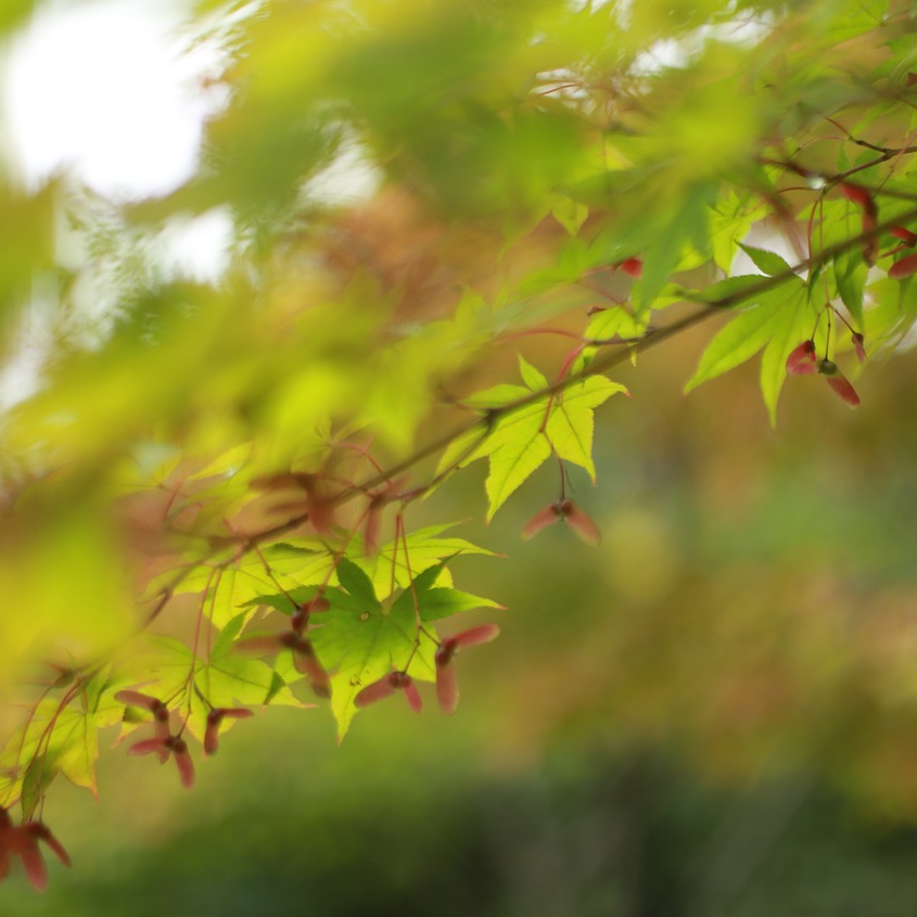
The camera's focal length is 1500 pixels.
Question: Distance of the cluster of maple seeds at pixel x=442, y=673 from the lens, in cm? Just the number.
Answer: 35.1

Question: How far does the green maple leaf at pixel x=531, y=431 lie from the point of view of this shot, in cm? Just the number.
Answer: 36.6

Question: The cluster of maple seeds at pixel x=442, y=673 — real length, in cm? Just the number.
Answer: 3.7

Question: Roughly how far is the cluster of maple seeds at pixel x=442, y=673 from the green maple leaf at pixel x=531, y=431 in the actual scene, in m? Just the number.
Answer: 0.063

